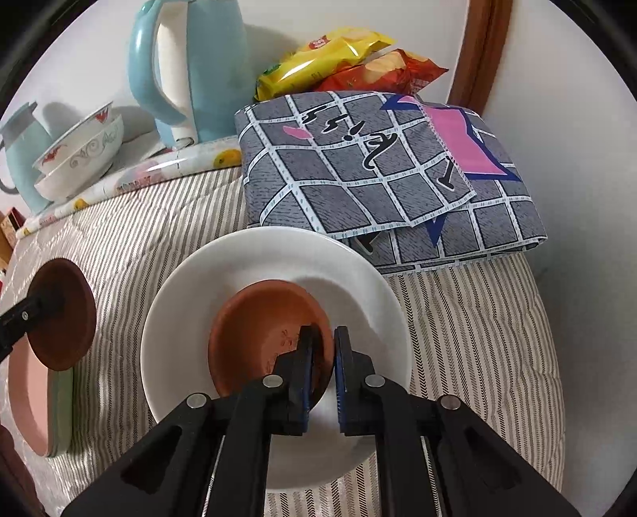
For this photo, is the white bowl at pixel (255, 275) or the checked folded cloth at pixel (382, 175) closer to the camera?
The white bowl
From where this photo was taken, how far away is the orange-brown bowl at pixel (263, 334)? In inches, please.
Approximately 4.8 inches
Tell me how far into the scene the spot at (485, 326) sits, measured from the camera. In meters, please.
Approximately 0.160 meters
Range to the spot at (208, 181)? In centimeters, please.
Approximately 22.7 centimeters
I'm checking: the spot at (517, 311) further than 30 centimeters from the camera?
Nope
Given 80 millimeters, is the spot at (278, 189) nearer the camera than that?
Nope
